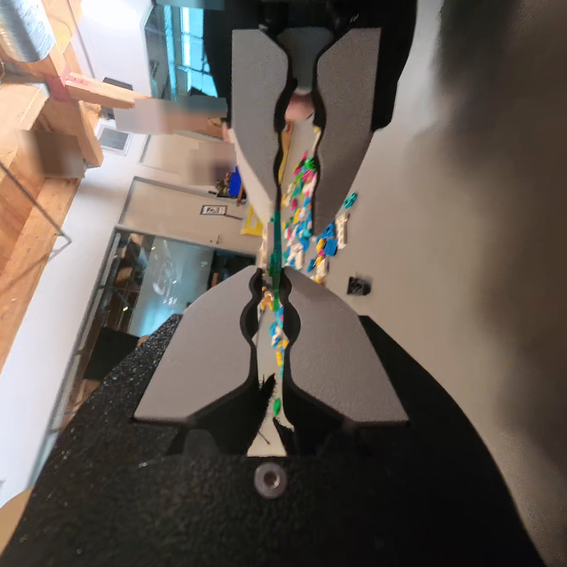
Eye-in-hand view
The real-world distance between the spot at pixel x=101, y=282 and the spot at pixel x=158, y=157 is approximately 2.4 m.
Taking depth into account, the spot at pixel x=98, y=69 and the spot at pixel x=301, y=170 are 5.7 m apart.
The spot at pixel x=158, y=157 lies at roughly 4.6 m from the camera.
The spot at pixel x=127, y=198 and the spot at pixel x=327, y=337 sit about 5.0 m from each other.
